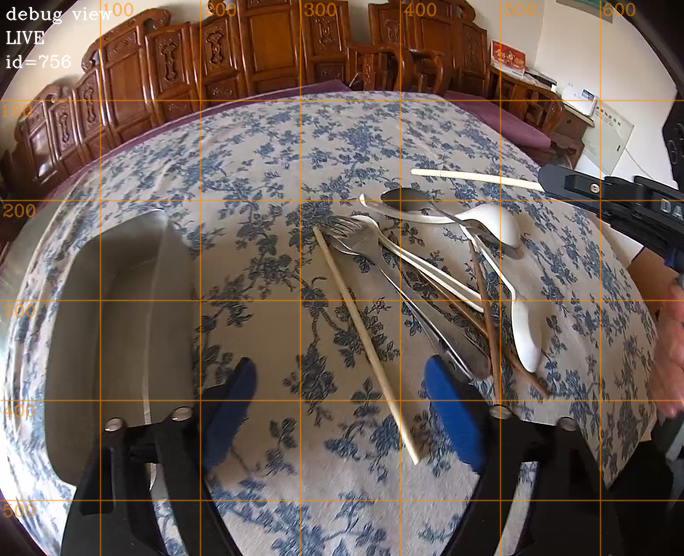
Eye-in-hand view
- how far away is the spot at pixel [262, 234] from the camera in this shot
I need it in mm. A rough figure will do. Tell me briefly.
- 223 millimeters or so.
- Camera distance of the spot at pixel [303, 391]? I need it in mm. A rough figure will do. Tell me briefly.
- 152 millimeters or so.
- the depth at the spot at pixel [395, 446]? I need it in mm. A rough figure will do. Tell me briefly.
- Close to 133 millimeters.
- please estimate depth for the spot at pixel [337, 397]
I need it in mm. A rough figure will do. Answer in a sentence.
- Its depth is about 150 millimeters.
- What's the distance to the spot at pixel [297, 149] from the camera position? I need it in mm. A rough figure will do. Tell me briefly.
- Somewhere near 313 millimeters.
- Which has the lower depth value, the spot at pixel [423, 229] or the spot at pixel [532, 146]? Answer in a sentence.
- The spot at pixel [423, 229] sits closer.
